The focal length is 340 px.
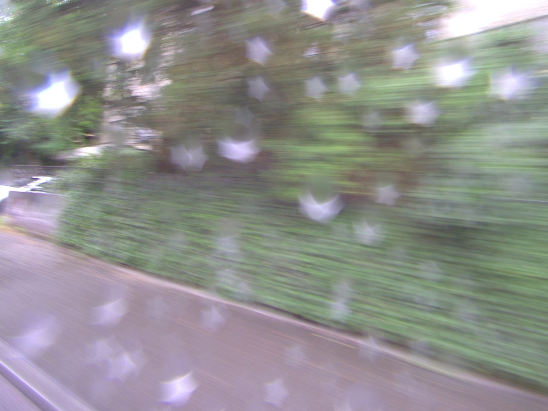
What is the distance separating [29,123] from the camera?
13741 mm

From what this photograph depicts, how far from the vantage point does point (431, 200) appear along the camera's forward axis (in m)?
3.74

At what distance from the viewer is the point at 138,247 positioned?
5.97 meters

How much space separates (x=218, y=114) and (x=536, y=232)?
147 inches

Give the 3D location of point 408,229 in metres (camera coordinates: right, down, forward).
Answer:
(1.50, 0.26, 3.73)

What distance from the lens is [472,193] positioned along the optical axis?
9.16 ft

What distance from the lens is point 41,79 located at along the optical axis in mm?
4447

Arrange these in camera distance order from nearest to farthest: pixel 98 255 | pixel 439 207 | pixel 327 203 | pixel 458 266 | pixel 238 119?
pixel 439 207 < pixel 458 266 < pixel 238 119 < pixel 327 203 < pixel 98 255

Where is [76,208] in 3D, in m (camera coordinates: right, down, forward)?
(-4.00, 0.07, 6.98)

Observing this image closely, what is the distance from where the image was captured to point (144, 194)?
6231 mm

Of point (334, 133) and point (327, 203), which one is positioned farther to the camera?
point (327, 203)

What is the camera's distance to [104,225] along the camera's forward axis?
6510 millimetres

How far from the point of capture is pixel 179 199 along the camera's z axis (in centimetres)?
583

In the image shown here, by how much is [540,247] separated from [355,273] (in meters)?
1.84

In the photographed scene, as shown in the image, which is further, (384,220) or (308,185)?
(308,185)

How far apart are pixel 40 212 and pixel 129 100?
14.4 ft

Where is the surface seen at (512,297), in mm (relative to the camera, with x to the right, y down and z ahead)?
(2261, 839, 3117)

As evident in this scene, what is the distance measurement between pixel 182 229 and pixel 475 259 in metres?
4.04

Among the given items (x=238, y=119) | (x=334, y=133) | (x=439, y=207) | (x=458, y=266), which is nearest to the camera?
(x=439, y=207)

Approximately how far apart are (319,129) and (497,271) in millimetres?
2723

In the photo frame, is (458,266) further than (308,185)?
No

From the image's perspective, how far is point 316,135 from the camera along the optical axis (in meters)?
4.44

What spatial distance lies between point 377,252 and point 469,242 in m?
0.94
